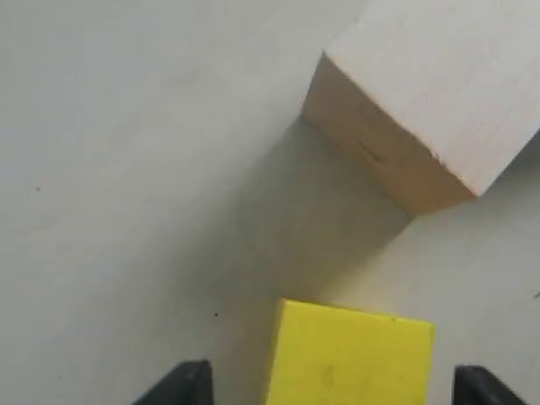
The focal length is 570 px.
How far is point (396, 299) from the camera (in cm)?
28.3
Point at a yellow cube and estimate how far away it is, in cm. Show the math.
Location: (347, 388)
Opposite edges: (268, 380), (425, 399)
Span in pixels = sqrt((425 - 268)**2 + (399 - 380)**2) = 158 px
Actual span ~ 5.9 cm
Distance = focal length * actual span / span in pixels = 570 * 5.9 / 158 = 21.3 cm
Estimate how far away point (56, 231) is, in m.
0.26
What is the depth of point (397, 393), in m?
0.21
